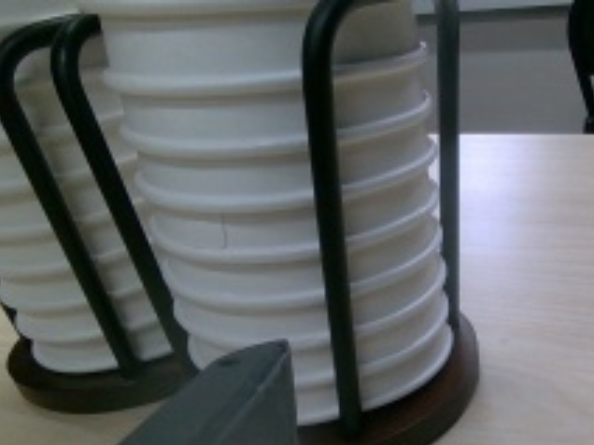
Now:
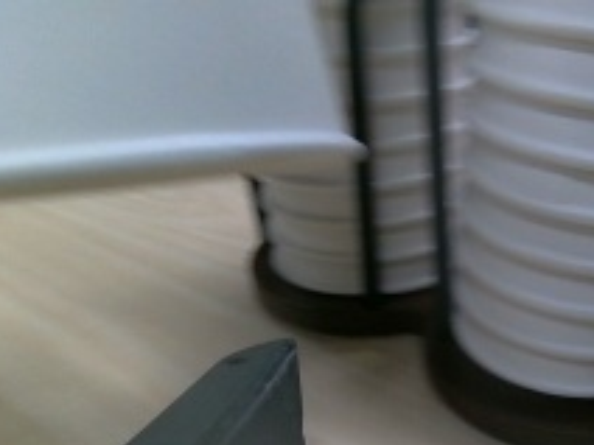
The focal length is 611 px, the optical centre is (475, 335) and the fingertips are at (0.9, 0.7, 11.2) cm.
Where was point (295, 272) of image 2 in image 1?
[56, 358]
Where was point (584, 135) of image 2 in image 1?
[222, 182]
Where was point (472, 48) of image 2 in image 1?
[122, 118]
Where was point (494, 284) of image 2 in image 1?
[206, 334]
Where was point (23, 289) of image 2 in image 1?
out of view
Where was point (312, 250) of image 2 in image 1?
[58, 334]
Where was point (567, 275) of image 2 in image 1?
[258, 313]
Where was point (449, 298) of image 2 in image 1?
[189, 355]
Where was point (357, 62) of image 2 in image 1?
[35, 144]
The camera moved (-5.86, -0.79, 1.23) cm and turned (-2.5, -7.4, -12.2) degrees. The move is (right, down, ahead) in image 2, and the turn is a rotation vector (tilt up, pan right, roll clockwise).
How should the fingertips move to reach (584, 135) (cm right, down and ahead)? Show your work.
In image 1: (222, 182)
Lens distortion: small
With the camera's turn undone = (222, 182) rotated by (2.5, 7.4, 12.2) degrees = (346, 119)
Disparity in x = 346 - 584 = -238 px
Pixels from centre = 346 - 475 = -129 px
Depth = (focal length * move right - pixels from centre * move ahead) / disparity = (611 * (-5.86) - (-129) * 1.23) / (-238) = (-3580.46 - (-158.67)) / (-238) = -3421.79 / (-238) = 14.4 cm
Right of the camera = (x - centre x) * depth / focal length = (584 - 475) * 14.4 / 611 = 2.6 cm
Down from the camera = (y - centre y) * depth / focal length = (135 - 335) * 14.4 / 611 = -4.7 cm
From the fingertips = (right, down, depth) - fingertips = (2.6, -4.7, 14.4) - (0.9, 0.7, 11.2) = (1.7, -5.4, 3.2) cm
Would closing now pinch that exact spot? no
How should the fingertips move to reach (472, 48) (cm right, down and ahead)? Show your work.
In image 1: (122, 118)
Lens distortion: small
With the camera's turn undone = (122, 118) rotated by (2.5, 7.4, 12.2) degrees = (268, 42)
Disparity in x = 268 - 472 = -204 px
Pixels from centre = 268 - 475 = -207 px
Depth = (focal length * move right - pixels from centre * move ahead) / disparity = (611 * (-5.86) - (-207) * 1.23) / (-204) = (-3580.46 - (-254.61)) / (-204) = -3325.85 / (-204) = 16.3 cm
Right of the camera = (x - centre x) * depth / focal length = (472 - 475) * 16.3 / 611 = -0.1 cm
Down from the camera = (y - centre y) * depth / focal length = (48 - 335) * 16.3 / 611 = -7.7 cm
From the fingertips = (right, down, depth) - fingertips = (-0.1, -7.7, 16.3) - (0.9, 0.7, 11.2) = (-1.0, -8.4, 5.1) cm
Would closing now pinch that exact spot? no
